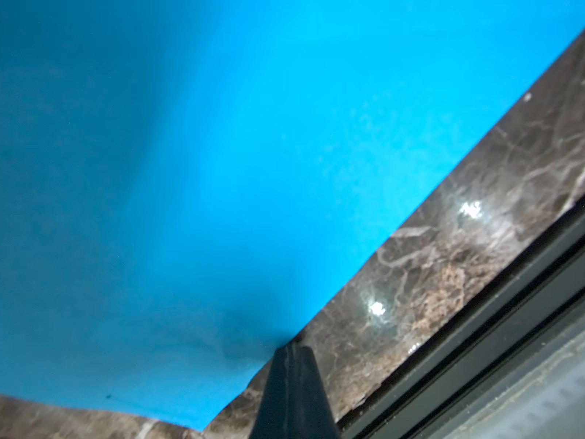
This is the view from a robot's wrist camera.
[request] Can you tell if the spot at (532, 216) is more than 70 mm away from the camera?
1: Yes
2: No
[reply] 1
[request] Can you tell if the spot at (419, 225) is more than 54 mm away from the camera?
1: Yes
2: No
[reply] 1
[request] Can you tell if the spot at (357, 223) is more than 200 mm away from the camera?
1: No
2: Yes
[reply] 1
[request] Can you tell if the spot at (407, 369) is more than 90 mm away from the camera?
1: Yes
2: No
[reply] 1
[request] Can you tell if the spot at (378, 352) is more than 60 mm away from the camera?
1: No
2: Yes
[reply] 2
